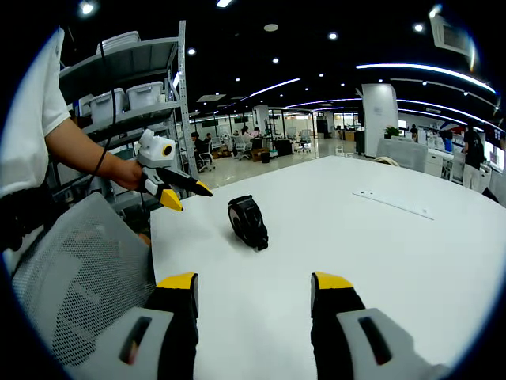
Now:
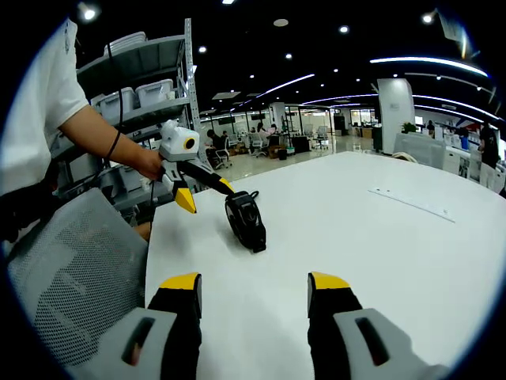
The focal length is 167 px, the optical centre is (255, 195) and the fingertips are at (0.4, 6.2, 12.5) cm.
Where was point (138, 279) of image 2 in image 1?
[148, 284]
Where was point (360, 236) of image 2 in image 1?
[349, 234]
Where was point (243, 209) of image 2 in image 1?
[248, 212]
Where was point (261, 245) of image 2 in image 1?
[263, 244]
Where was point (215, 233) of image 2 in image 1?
[218, 235]
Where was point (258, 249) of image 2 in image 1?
[261, 247]
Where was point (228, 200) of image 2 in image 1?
[232, 204]
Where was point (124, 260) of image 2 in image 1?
[133, 266]
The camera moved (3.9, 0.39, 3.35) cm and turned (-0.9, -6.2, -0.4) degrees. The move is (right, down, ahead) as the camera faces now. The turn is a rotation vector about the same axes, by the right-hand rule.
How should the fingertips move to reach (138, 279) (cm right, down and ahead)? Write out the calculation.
Same point in image 1: (148, 284)
Lens distortion: too large to triangulate
Depth ≈ 22.7 cm
Right of the camera ≈ -21.8 cm
Down from the camera ≈ 15.7 cm
Offset = (right, down, depth) − fingertips = (-21.8, 15.7, 22.7) − (0.4, 6.2, 12.5) = (-22.2, 9.5, 10.2) cm
Between the fingers? no
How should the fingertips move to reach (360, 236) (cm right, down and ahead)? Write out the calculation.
Same point in image 1: (349, 234)
Lens distortion: too large to triangulate
Depth ≈ 25.0 cm
Right of the camera ≈ 18.9 cm
Down from the camera ≈ 7.3 cm
Offset = (right, down, depth) − fingertips = (18.9, 7.3, 25.0) − (0.4, 6.2, 12.5) = (18.5, 1.1, 12.5) cm
Between the fingers? no
